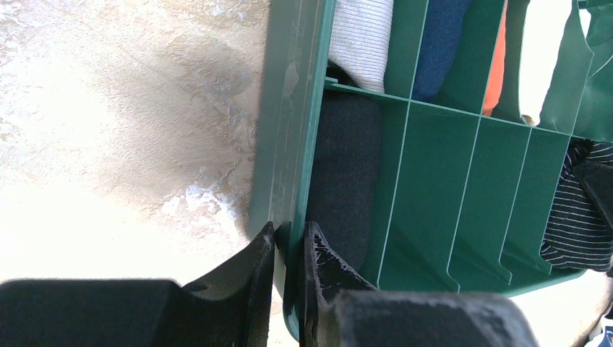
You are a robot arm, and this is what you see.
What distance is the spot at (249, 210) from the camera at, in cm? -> 19.7 centimeters.
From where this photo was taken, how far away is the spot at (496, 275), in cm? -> 22.7 centimeters.
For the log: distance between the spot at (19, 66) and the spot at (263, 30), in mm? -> 114 millimeters.
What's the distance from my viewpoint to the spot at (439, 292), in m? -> 0.187 meters.
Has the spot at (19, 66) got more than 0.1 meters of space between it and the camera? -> Yes.
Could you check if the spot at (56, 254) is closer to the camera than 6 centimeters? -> No.
